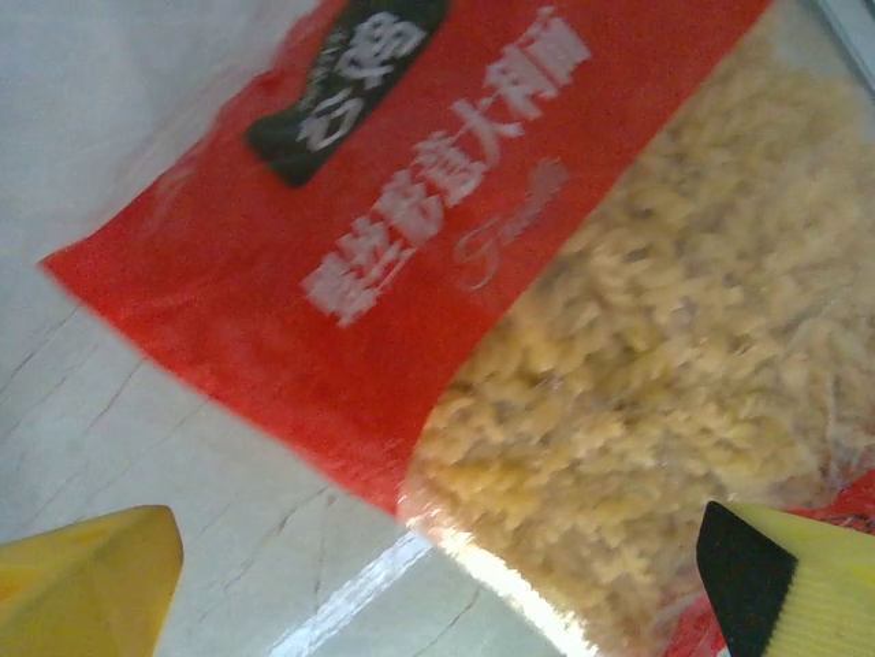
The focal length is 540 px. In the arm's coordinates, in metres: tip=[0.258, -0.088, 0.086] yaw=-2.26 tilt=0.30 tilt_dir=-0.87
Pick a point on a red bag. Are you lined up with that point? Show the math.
Red bag: pixel (548, 274)
Spot straight below the gripper: (430, 450)
Error right in the image ≈ 0.026 m
Error up in the image ≈ 0.042 m
Image right, in the arm's axes = (cos(yaw), sin(yaw)) = (cos(-2.26), sin(-2.26)) = (-0.636, -0.772)
Image up, in the arm's axes = (-sin(yaw), cos(yaw)) = (0.772, -0.636)
Move = error right * image right + error up * image up = 0.026 * (-0.636, -0.772) + 0.042 * (0.772, -0.636) = (0.016, -0.047) m
New position = tip + move = (0.258, -0.088) + (0.016, -0.047) = (0.274, -0.135) m
Distance to move = sqrt(0.016^2 + (-0.047)^2) = 0.050 m
Lined up (within 0.02 m)? 0.050 >= 0.02, so no
